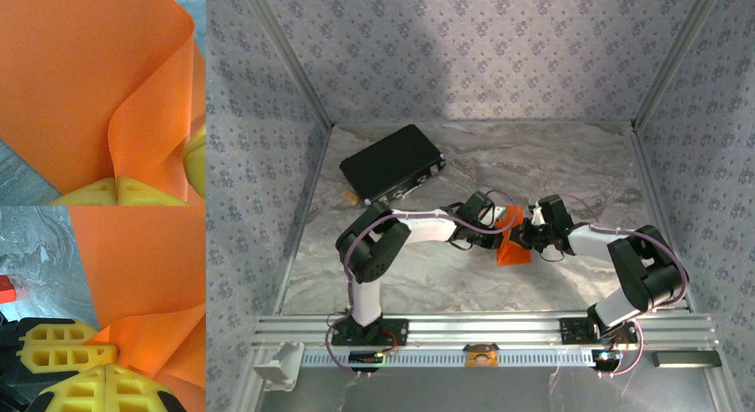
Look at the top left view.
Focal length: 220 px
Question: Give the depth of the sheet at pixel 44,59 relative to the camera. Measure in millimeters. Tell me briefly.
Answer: I'd say 80 mm.

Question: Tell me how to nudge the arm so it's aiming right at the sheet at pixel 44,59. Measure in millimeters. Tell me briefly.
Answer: 27 mm left and 53 mm up, roughly.

